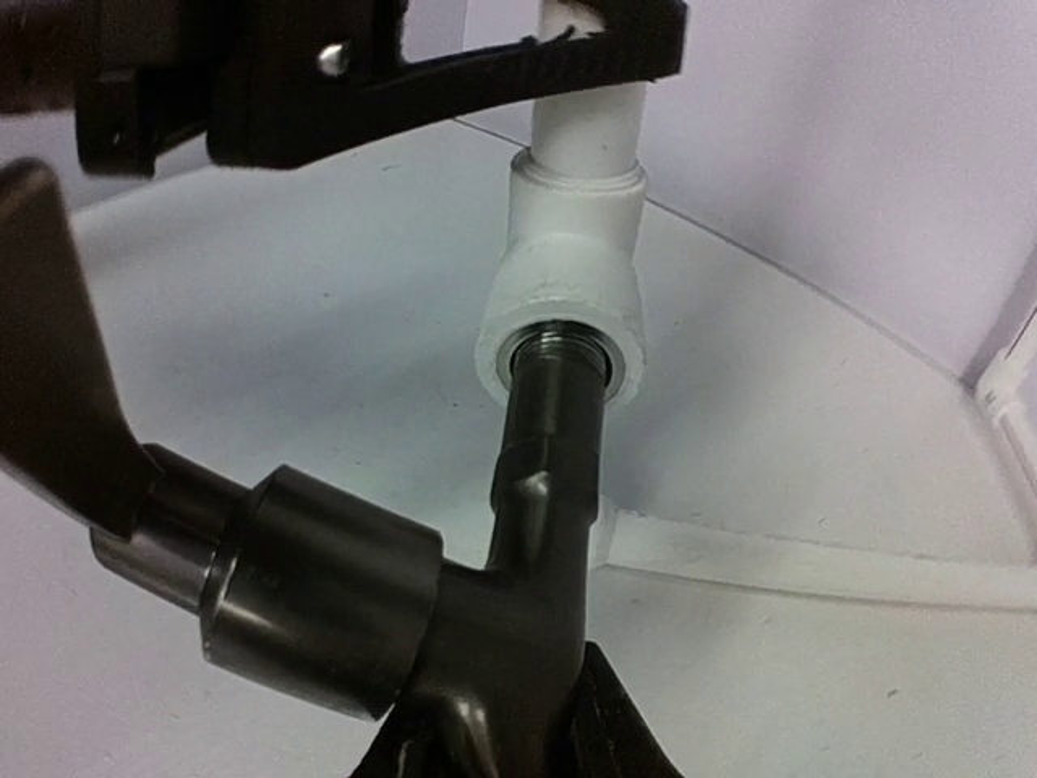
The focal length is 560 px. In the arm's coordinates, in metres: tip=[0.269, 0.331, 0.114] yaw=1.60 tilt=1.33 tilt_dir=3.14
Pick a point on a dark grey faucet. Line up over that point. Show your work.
Dark grey faucet: pixel (486, 600)
Spot straight below the gripper: (519, 669)
Offset right in the picture ~ -0.008 m
Offset up in the picture ~ 0.001 m
Picture right, in the arm's axes = (cos(yaw), sin(yaw)) = (cos(1.60), sin(1.60)) = (-0.029, 1.000)
Picture up, in the arm's axes = (-sin(yaw), cos(yaw)) = (-1.000, -0.029)
Move = offset right * picture right + offset up * picture up = -0.008 * (-0.029, 1.000) + 0.001 * (-1.000, -0.029) = (-0.001, -0.008) m
Target = tip + move = (0.269, 0.331) + (-0.001, -0.008) = (0.268, 0.323) m
Distance to move = sqrt((-0.001)**2 + (-0.008)**2) = 0.008 m
Lined up before the move (within 0.02 m)? 0.008 < 0.02, so yes
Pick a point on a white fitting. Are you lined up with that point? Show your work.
White fitting: pixel (567, 276)
Spot straight below the gripper: (519, 669)
Offset right in the picture ~ 0.007 m
Offset up in the picture ~ 0.070 m
Picture right, in the arm's axes = (cos(yaw), sin(yaw)) = (cos(1.60), sin(1.60)) = (-0.029, 1.000)
Picture up, in the arm's axes = (-sin(yaw), cos(yaw)) = (-1.000, -0.029)
Move = offset right * picture right + offset up * picture up = 0.007 * (-0.029, 1.000) + 0.070 * (-1.000, -0.029) = (-0.070, 0.005) m
Target = tip + move = (0.269, 0.331) + (-0.070, 0.005) = (0.199, 0.336) m
Distance to move = sqrt((-0.070)**2 + 0.005**2) = 0.070 m
Lined up (within 0.02 m)? 0.070 >= 0.02, so no
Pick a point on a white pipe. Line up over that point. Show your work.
White pipe: pixel (592, 122)
Spot straight below the gripper: (519, 669)
Offset right in the picture ~ 0.008 m
Offset up in the picture ~ 0.084 m
Picture right, in the arm's axes = (cos(yaw), sin(yaw)) = (cos(1.60), sin(1.60)) = (-0.029, 1.000)
Picture up, in the arm's axes = (-sin(yaw), cos(yaw)) = (-1.000, -0.029)
Move = offset right * picture right + offset up * picture up = 0.008 * (-0.029, 1.000) + 0.084 * (-1.000, -0.029) = (-0.084, 0.006) m
Target = tip + move = (0.269, 0.331) + (-0.084, 0.006) = (0.185, 0.337) m
Distance to move = sqrt((-0.084)**2 + 0.006**2) = 0.084 m
Lined up before the move (within 0.02 m)? 0.084 >= 0.02, so no
